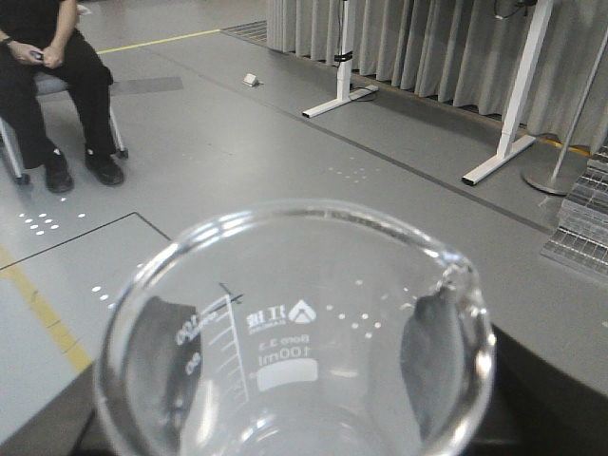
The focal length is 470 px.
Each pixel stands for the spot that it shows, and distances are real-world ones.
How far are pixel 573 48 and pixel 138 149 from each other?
7.238ft

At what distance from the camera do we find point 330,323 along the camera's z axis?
0.11 meters

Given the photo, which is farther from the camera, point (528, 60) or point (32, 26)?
point (528, 60)

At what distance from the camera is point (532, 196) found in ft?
6.89

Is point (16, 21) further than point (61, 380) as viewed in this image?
Yes

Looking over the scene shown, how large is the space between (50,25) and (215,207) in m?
0.99

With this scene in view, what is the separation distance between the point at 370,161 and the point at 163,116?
124.0cm

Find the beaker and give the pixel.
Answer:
[294, 323]

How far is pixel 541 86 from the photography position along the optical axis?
7.987ft

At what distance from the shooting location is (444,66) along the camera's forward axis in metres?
2.79

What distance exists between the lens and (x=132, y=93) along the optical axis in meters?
2.99

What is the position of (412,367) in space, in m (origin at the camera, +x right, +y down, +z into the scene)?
(0.023, 0.033, 0.101)

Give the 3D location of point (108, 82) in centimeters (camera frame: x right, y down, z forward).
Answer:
(-81.2, -54.5, 197.2)

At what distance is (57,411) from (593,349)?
165.6cm

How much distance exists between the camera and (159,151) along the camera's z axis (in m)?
2.36

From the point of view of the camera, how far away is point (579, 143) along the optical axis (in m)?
2.45

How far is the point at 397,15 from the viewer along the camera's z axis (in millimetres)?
2905

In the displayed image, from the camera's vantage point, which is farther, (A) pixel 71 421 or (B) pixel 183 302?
(B) pixel 183 302
